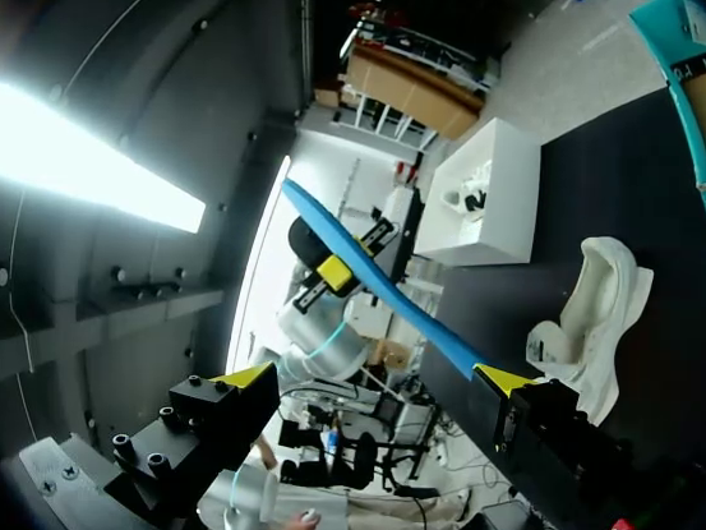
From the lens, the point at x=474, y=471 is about 1.2 m away.
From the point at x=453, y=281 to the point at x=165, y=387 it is 4.9 m.
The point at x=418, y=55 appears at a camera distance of 2.4 m.
